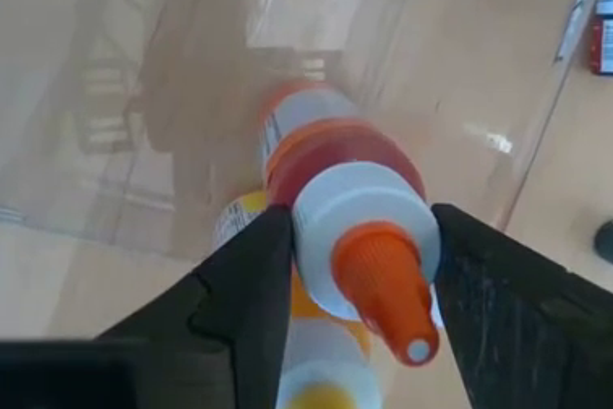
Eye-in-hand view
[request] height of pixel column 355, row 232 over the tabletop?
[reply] 10.5 cm
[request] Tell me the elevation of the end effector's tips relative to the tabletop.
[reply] 8.9 cm
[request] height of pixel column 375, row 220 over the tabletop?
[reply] 10.4 cm
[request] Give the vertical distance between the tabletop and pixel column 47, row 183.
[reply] 0.0 cm
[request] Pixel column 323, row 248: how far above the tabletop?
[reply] 10.4 cm
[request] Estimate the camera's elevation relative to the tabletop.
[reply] 18.7 cm
